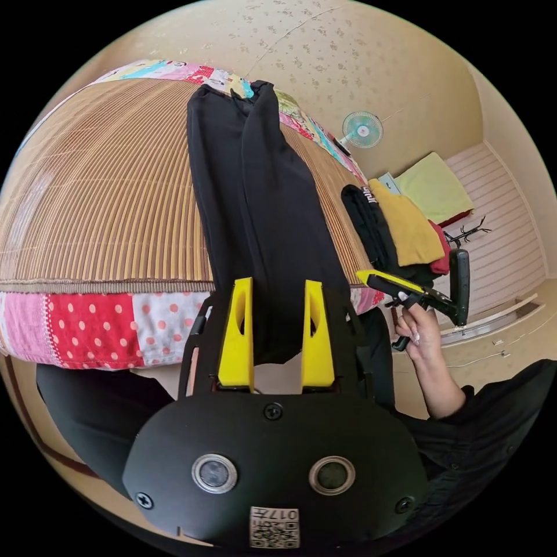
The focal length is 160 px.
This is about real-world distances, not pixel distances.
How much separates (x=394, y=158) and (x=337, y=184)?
67.87 inches

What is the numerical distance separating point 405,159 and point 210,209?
99.76 inches

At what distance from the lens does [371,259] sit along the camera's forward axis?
0.571 m

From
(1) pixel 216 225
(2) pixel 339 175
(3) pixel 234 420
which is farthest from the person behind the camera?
(2) pixel 339 175

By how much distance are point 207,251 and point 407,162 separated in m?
2.621

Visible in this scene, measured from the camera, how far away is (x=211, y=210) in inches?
7.65

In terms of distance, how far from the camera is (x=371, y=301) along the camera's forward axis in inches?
20.29

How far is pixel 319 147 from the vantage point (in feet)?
2.457

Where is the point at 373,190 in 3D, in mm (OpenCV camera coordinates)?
(354, -357, 519)

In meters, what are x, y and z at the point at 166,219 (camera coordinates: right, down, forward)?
(-0.151, -0.084, 0.175)

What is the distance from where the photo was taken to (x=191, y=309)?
0.173 meters

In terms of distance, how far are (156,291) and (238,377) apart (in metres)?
0.149

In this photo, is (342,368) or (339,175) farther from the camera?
(339,175)

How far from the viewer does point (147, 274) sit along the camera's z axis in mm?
144

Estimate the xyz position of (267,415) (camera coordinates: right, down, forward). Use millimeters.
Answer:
(-5, 45, 46)

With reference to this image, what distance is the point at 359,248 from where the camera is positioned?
540mm

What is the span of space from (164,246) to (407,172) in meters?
2.642

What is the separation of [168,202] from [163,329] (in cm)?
16.8

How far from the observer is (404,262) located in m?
0.496

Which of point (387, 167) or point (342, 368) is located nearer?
point (342, 368)

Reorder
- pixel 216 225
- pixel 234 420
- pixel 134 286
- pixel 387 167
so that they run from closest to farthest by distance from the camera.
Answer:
pixel 234 420, pixel 134 286, pixel 216 225, pixel 387 167

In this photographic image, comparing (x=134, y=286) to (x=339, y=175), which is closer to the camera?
(x=134, y=286)

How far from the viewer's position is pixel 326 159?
72.4 centimetres
